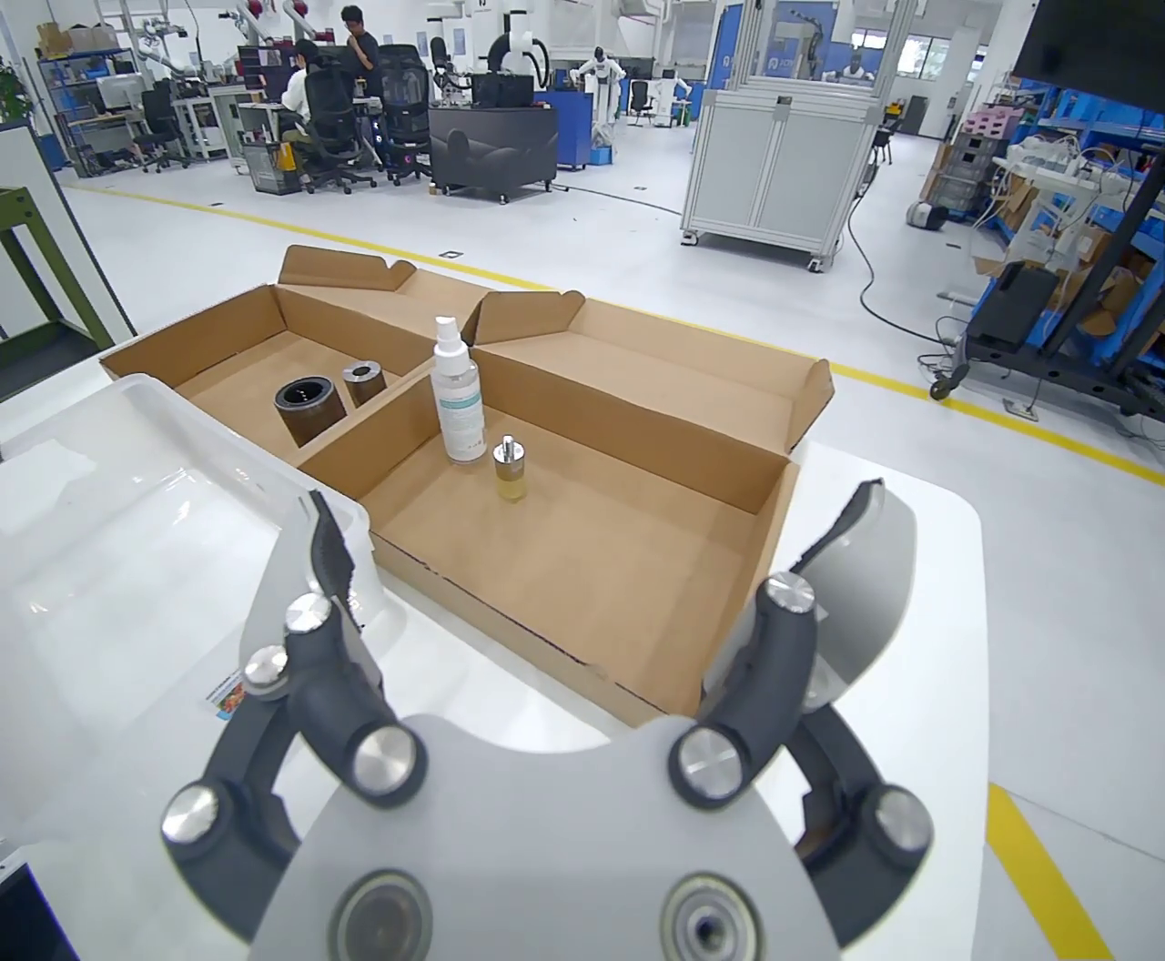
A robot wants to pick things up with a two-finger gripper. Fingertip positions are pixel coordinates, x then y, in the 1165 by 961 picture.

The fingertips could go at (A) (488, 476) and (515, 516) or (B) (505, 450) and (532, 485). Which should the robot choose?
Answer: B

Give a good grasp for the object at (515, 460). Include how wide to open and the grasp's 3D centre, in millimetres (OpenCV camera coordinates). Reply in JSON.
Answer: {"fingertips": [[488, 471], [532, 473]], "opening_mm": 38, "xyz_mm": [-50, 8, 380]}

